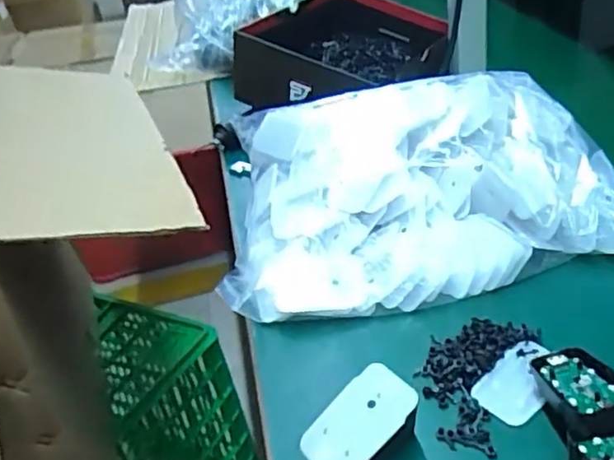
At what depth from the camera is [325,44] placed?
0.817m

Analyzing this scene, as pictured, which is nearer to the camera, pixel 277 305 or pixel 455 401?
pixel 455 401

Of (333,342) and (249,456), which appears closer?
(333,342)

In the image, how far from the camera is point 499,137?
51.5 cm

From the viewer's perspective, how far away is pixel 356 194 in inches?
19.96

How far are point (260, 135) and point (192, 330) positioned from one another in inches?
18.67

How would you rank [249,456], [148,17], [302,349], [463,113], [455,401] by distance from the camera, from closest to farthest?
[455,401], [302,349], [463,113], [249,456], [148,17]

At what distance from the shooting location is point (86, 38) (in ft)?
8.054

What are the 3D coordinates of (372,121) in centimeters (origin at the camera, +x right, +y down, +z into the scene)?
(6.2, -10.4, 57.5)

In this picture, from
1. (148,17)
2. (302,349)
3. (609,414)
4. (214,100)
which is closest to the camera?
(609,414)

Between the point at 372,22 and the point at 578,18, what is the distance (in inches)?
26.97

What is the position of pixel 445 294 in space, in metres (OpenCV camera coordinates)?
(0.112, 0.053, 0.487)

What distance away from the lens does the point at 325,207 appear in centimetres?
51.4

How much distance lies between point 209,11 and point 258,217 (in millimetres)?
538

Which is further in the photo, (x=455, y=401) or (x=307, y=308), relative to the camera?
(x=307, y=308)

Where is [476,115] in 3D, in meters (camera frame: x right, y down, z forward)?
(0.150, -0.102, 0.521)

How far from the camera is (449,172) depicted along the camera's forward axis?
0.534 metres

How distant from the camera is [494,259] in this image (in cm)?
48.4

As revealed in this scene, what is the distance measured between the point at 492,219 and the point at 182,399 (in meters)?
0.712

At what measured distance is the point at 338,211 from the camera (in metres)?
0.511

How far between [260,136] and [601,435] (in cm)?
41.2

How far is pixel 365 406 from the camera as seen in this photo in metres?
0.374

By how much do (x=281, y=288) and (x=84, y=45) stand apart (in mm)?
2259
